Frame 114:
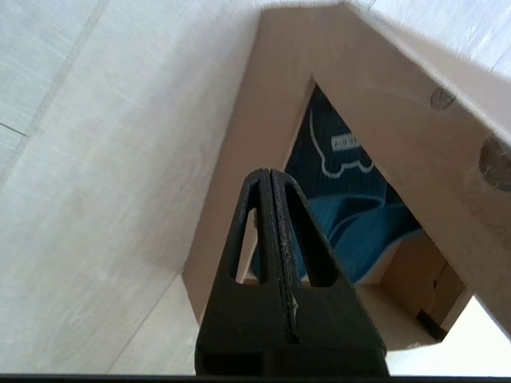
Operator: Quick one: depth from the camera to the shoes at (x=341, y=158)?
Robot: Estimated at 33.9 cm.
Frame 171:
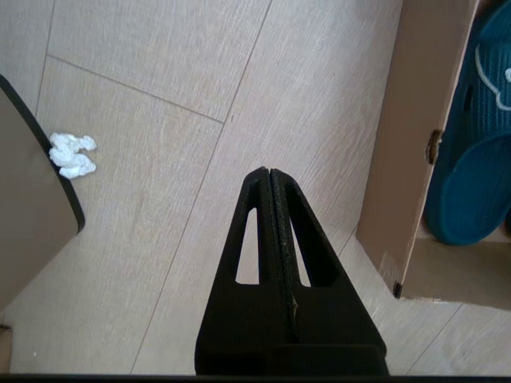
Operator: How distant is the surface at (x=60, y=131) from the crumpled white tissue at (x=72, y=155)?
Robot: About 3.3 cm apart.
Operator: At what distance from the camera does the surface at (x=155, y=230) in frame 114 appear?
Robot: It's 38.2 cm away.
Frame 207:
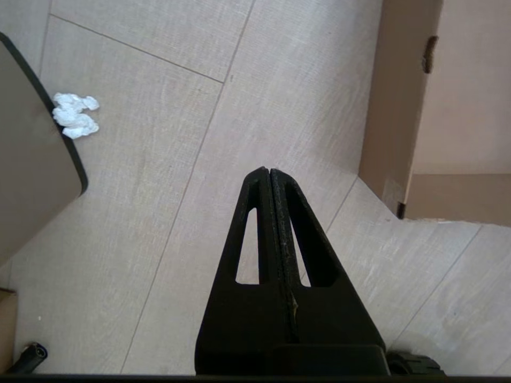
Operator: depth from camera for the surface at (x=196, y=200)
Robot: That's 46.4 cm.
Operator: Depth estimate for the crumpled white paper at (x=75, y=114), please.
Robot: The depth is 39.7 cm.
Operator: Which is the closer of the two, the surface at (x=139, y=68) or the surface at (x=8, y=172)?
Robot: The nearer one is the surface at (x=8, y=172).
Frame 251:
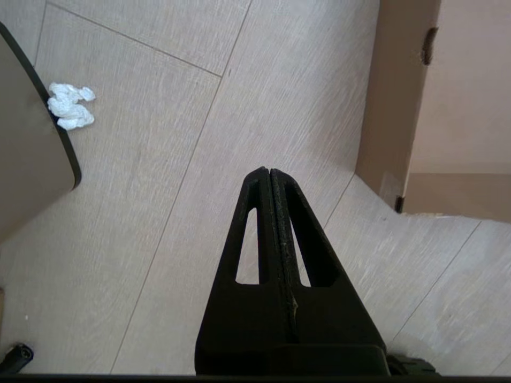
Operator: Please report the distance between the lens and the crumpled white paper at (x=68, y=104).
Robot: Depth: 38.9 cm.
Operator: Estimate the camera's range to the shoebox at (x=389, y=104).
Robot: Roughly 36.2 cm.
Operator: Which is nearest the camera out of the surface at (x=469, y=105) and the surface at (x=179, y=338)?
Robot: The nearer one is the surface at (x=469, y=105).
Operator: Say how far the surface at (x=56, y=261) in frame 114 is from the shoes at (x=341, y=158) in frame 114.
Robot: 30.8 cm
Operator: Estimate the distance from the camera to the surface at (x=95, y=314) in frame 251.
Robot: I'd say 51.6 cm.
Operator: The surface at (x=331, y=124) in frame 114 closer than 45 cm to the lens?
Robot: yep
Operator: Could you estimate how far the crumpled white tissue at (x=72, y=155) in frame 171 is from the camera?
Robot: It's 38.7 cm away.
